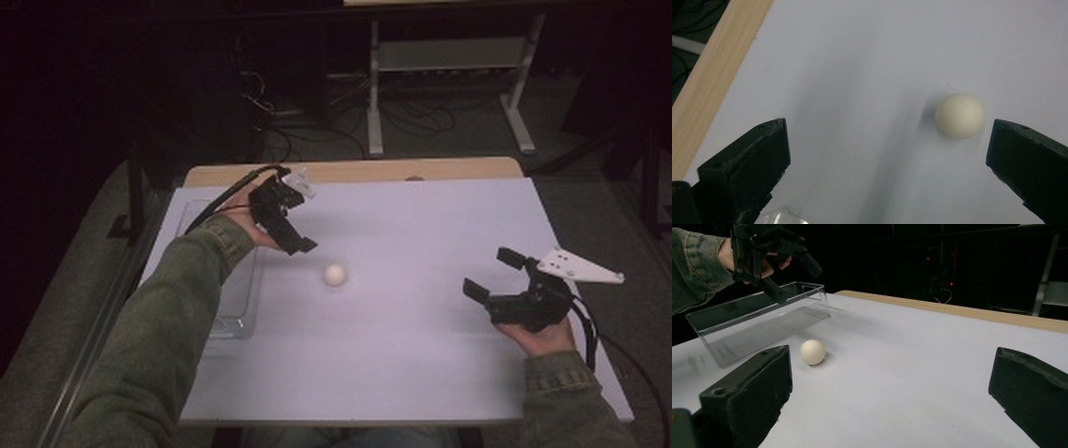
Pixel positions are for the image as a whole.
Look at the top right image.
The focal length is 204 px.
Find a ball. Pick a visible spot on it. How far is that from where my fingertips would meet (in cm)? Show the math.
Where the fingertips would meet: at (887, 125), depth: about 11.4 cm
Ball: at (959, 116), depth: about 16.3 cm
Forward = object depth - fingertip depth = 16.3 - 11.4 = 4.9 cm
Right of the fingertips: about 6.2 cm
Down from the fingertips: about -0.4 cm
Total distance = sqrt(forward^2 + right^2 + down^2) = sqrt(4.9^2 + 6.2^2 + (-0.4)^2) = 7.9 cm
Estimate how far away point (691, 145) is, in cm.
27.0
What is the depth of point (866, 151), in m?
0.209
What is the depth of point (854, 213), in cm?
19.8
